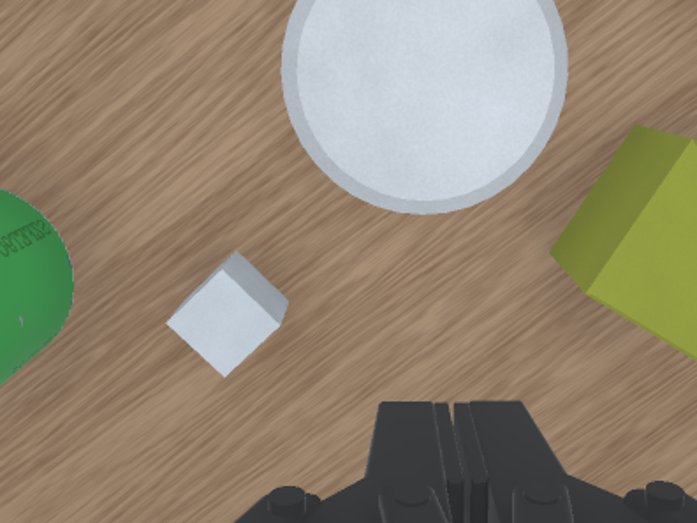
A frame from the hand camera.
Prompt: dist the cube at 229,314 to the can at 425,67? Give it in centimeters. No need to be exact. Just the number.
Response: 14

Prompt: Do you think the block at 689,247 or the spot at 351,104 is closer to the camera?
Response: spot at 351,104

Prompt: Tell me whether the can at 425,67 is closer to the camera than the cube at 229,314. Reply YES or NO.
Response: YES

